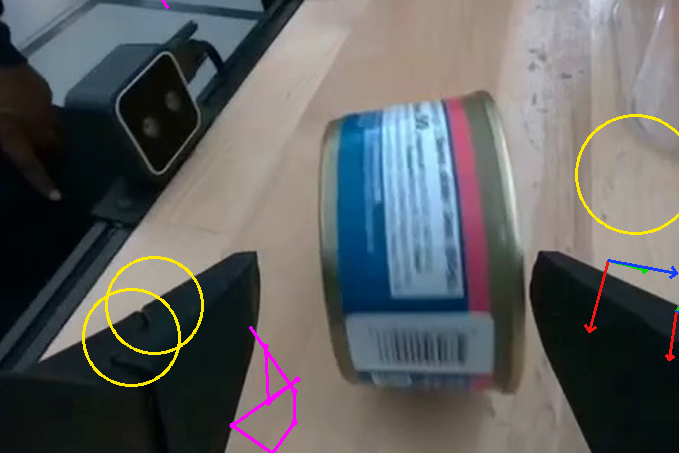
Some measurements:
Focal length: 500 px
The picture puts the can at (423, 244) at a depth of 10.8 centimeters.
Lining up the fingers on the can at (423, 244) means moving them 0.6 centimeters right and 0.5 centimeters up.
